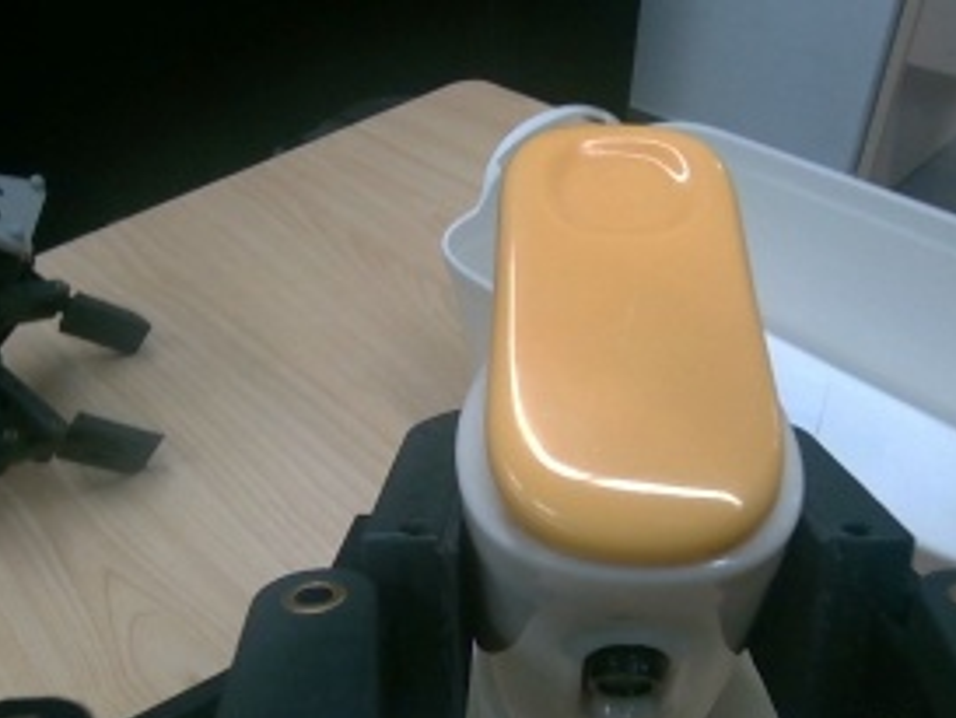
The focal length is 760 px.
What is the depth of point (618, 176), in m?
0.091
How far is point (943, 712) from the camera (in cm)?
6.0
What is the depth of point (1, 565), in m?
0.332
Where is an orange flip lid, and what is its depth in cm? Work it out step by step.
Location: (635, 415)
Endpoints: (495, 346), (765, 346)
Size in the image = 765 - 495 = 270 px
Real size ≈ 2.8 cm
Distance from the camera = focal length × real size / size in the image = 760 × 2.8 / 270 = 7.9 cm
